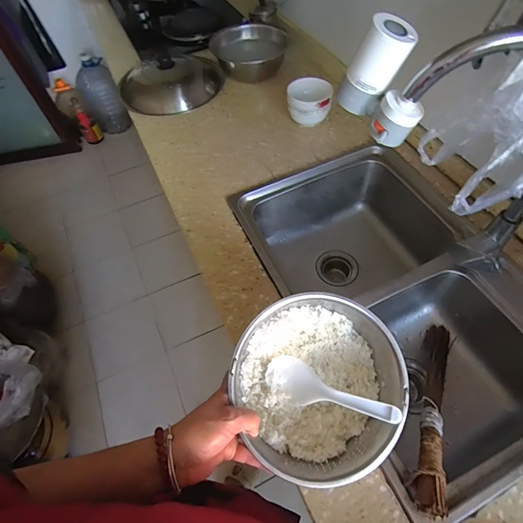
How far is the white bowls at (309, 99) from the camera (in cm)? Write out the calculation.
Edges: (309, 77), (309, 127)
Real span ≈ 13.6 cm
Span in the image = 127 − 77 = 50 px
Focal length ≈ 330 px
Distance = focal length × real span ÷ span in the image = 330 × 13.6 ÷ 50 = 89.8 cm
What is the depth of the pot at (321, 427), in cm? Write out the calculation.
Edges: (319, 292), (319, 489)
Real span ≈ 25.2 cm
Span in the image = 489 − 292 = 197 px
Distance = focal length × real span ÷ span in the image = 330 × 25.2 ÷ 197 = 42.2 cm
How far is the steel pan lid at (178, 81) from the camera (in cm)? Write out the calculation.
Edges: (120, 96), (224, 75)
Real span ≈ 33.4 cm
Span in the image = √((224 − 120)² + (96 − 75)²) = 106 px
Distance = focal length × real span ÷ span in the image = 330 × 33.4 ÷ 106 = 104.0 cm
